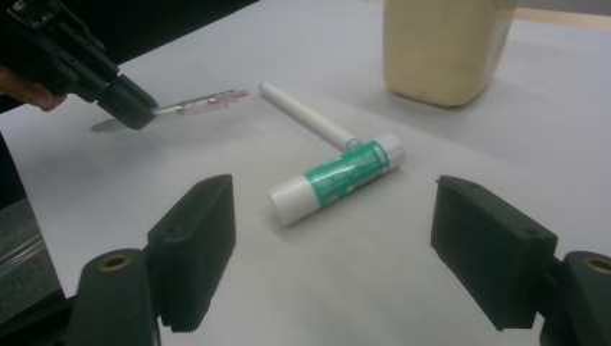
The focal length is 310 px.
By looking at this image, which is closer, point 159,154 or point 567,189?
point 567,189

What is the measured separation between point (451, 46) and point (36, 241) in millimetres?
1441

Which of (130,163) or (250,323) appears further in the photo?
(130,163)

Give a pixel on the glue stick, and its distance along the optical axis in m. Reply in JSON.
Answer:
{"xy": [336, 178], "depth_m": 0.202}

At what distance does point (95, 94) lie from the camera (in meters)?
0.240

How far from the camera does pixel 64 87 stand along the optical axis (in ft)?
0.725

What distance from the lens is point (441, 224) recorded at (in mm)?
95

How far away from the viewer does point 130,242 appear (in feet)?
0.717

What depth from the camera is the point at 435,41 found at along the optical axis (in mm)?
230

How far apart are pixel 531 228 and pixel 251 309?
0.477ft

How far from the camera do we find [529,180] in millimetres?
204

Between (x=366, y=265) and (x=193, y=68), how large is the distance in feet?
1.140

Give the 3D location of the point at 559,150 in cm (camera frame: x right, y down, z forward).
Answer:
(17.9, -1.6, 21.8)

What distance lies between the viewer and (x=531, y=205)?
0.627ft

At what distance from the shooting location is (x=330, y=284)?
0.175m

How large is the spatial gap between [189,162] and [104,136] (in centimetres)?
12.2

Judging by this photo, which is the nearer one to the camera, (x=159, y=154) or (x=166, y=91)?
(x=159, y=154)

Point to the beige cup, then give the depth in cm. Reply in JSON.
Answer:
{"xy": [444, 45], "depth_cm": 22.7}

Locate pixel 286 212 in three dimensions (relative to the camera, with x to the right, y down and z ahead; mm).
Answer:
(-12, 24, 193)
